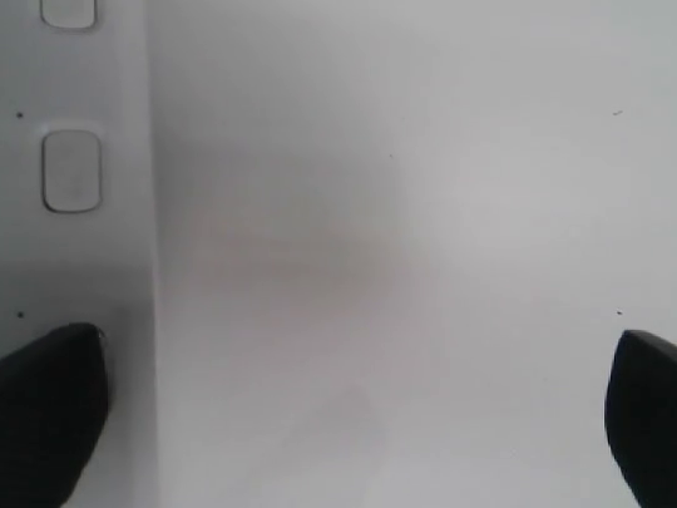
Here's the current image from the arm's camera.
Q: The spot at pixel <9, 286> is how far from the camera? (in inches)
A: 4.8 in.
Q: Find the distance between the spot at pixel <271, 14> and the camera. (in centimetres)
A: Estimated at 17.4 cm.
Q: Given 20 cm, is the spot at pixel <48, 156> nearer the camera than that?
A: Yes
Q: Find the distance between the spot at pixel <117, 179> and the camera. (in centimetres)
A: 13.1 cm from the camera.
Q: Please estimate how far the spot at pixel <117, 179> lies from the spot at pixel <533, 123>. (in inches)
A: I'd say 5.0 in.
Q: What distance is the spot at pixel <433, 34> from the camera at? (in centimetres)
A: Maybe 18.7 cm.
